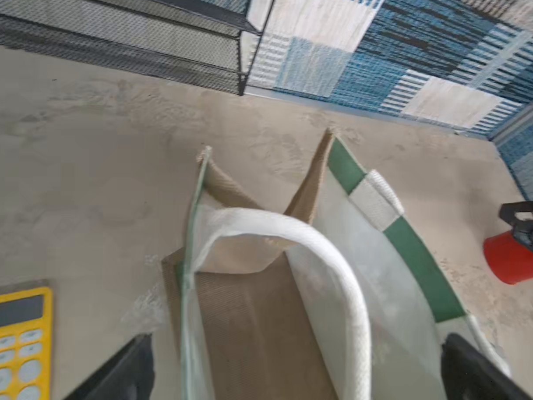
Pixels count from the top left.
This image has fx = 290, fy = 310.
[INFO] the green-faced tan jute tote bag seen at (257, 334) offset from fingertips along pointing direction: 7.1 inches.
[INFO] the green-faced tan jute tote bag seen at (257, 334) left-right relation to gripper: Left.
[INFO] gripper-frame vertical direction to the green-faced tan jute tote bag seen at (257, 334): Down.
